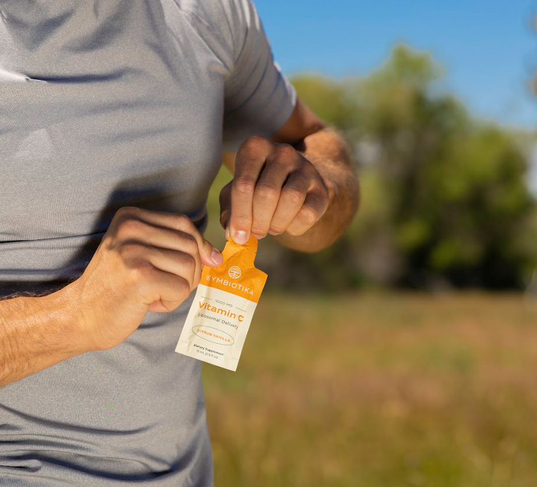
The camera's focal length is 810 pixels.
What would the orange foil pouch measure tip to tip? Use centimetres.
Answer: 10.5 cm
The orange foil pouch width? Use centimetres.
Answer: 4.7 cm
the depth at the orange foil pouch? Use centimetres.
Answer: 63.7 cm
